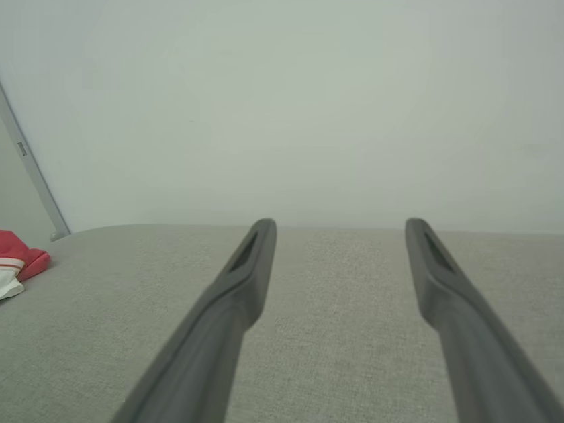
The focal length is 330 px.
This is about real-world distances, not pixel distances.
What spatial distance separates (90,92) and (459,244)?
2.864ft

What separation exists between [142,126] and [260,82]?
32.9 cm

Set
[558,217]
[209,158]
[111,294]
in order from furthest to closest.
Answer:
[209,158]
[558,217]
[111,294]

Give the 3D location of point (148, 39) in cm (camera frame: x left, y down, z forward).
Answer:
(27.2, -35.4, 71.9)

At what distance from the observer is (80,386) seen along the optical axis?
302 millimetres

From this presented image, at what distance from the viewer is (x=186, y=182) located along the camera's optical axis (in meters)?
0.835

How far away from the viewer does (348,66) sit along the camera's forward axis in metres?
0.569

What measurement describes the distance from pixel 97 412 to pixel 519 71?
666mm

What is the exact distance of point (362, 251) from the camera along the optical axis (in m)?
0.406

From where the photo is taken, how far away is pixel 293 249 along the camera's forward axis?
0.446 m

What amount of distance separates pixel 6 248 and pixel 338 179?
0.540m

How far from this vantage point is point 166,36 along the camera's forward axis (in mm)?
697

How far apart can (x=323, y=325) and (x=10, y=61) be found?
1.066 metres

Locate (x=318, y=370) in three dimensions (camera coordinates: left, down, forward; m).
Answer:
(-0.029, 0.125, 0.255)

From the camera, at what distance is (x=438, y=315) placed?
0.075 m

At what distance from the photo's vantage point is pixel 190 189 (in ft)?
2.753

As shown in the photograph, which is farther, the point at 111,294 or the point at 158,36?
the point at 158,36

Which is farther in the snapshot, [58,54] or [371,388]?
[58,54]

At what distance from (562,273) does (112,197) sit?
100.9cm

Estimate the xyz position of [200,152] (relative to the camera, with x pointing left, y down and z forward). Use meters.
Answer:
(0.180, -0.135, 0.780)

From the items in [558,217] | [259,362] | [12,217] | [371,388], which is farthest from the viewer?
[12,217]

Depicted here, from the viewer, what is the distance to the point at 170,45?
702 mm
